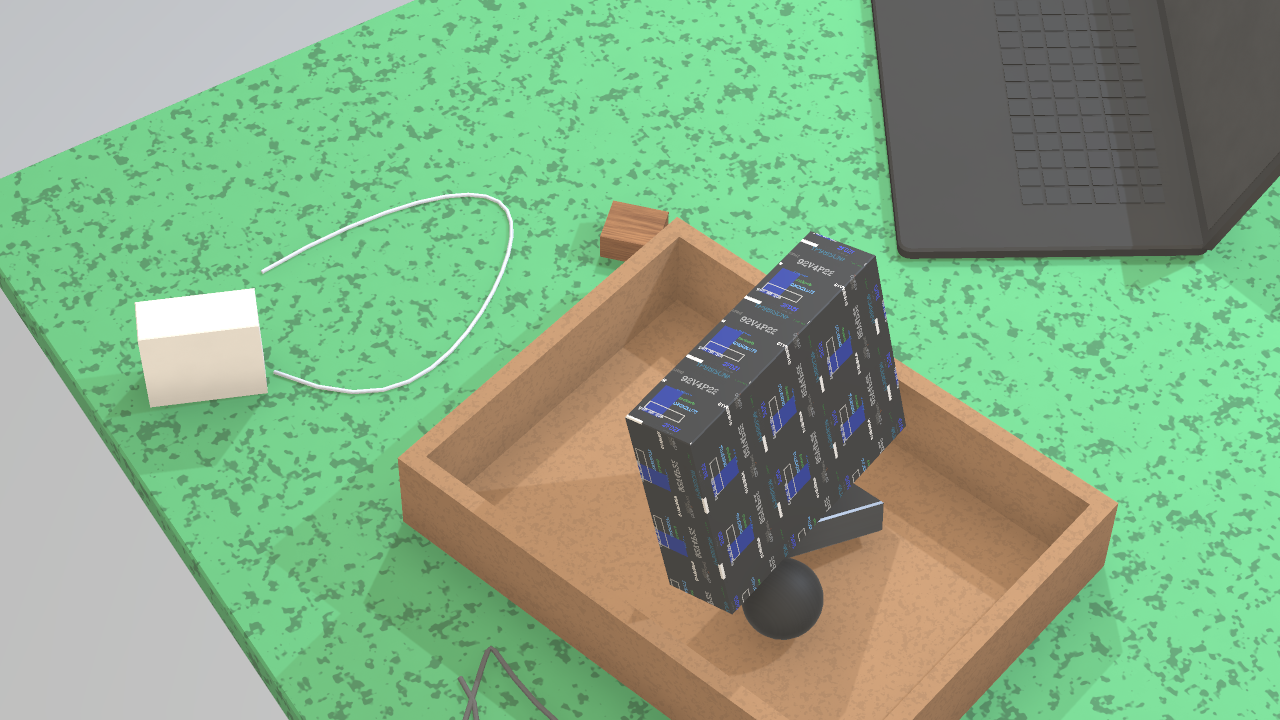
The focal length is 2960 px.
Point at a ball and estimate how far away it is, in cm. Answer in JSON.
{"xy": [785, 601], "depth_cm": 201.6}
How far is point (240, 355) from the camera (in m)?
2.15
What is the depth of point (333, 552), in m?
2.10
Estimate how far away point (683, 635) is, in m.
2.06
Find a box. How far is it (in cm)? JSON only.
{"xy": [768, 421], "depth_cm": 195.4}
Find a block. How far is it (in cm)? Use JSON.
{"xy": [629, 229], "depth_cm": 226.7}
